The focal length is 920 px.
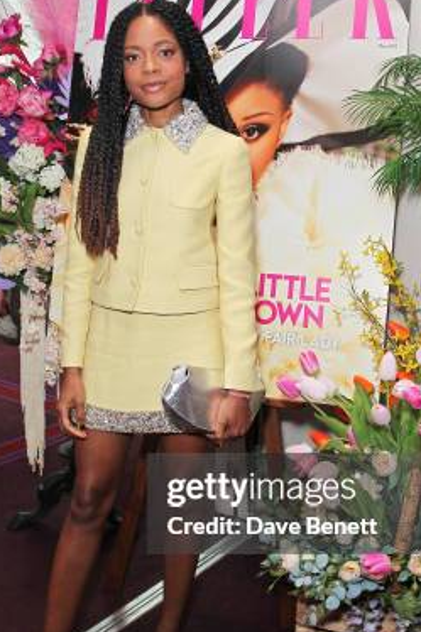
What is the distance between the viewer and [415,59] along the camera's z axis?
84.8 inches

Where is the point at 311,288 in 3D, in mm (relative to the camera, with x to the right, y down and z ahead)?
(255, -70, 2296)

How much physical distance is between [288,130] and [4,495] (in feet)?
5.90

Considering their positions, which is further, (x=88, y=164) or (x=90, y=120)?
(x=90, y=120)

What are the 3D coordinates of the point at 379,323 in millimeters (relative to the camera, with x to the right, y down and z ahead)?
(416, 19, 2247)

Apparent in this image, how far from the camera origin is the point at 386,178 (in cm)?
219

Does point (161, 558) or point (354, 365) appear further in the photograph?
point (161, 558)

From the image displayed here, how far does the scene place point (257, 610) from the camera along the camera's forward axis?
8.43 ft

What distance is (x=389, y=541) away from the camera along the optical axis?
6.53 ft

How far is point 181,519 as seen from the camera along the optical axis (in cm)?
204

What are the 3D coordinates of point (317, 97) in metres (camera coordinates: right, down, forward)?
(0.26, -0.54, 2.26)

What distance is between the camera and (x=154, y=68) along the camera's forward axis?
5.99 ft

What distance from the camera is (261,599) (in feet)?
8.64

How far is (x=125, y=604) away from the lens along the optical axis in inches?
101

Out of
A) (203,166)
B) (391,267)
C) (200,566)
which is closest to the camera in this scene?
(203,166)

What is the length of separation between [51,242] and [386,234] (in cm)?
91

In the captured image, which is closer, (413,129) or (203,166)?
(203,166)

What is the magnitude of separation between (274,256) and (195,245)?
518 millimetres

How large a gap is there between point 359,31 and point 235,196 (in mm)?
651

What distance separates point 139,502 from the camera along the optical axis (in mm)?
2531

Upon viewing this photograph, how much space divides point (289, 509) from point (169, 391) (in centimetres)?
52

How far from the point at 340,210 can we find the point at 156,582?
1.24 meters

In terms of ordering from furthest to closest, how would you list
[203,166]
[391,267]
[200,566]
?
[200,566] → [391,267] → [203,166]
